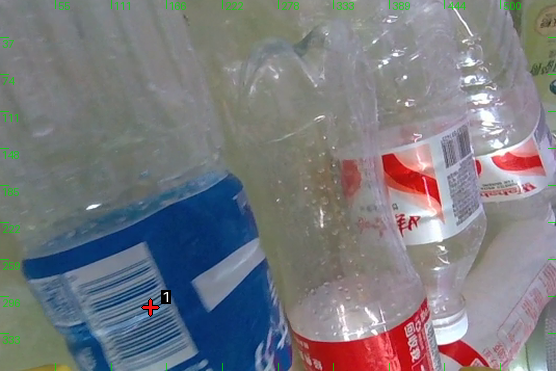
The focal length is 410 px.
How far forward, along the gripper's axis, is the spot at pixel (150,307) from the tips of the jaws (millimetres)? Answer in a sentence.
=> Counting only the direction the gripper points, the spot at pixel (150,307) is ahead of the jaw tips by 9 mm.
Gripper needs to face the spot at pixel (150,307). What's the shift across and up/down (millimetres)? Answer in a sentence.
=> In the wrist camera view, aligning the jaws with the spot at pixel (150,307) takes a move of 28 mm to the left and 9 mm up.
